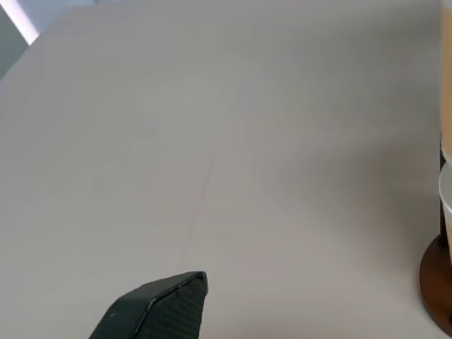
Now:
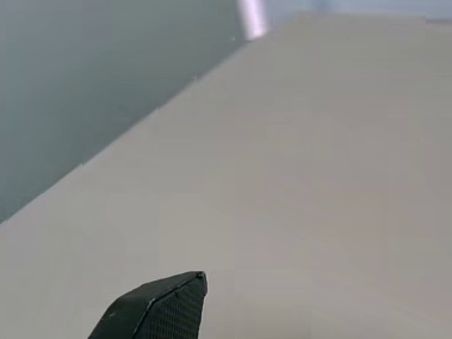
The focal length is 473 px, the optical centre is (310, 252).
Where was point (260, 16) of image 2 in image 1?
[30, 20]
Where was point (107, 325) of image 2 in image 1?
on the gripper
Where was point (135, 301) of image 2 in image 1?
on the gripper
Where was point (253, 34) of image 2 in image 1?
[30, 42]
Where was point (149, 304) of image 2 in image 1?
on the gripper
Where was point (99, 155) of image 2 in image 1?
out of view
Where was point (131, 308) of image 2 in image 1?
on the gripper
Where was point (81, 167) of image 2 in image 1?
out of view
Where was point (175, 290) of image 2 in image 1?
on the gripper
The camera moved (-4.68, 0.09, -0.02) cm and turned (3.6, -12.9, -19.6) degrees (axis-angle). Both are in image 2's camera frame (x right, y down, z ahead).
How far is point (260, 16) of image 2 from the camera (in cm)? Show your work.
In image 1: (30, 20)
Lens distortion: too large to triangulate
Estimated depth ~ 96.7 cm
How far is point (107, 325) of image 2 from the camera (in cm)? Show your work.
In image 1: it moves with the camera, so can't triangulate
Estimated depth ~ 7.2 cm
